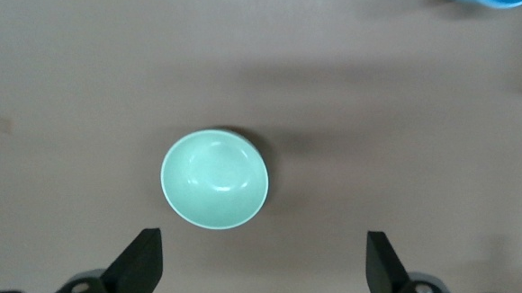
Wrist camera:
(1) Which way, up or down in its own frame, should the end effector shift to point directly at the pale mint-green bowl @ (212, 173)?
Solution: Down
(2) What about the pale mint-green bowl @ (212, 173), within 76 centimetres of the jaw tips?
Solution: Yes
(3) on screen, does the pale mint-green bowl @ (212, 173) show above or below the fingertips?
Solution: Above
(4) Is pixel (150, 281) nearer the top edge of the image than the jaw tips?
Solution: No
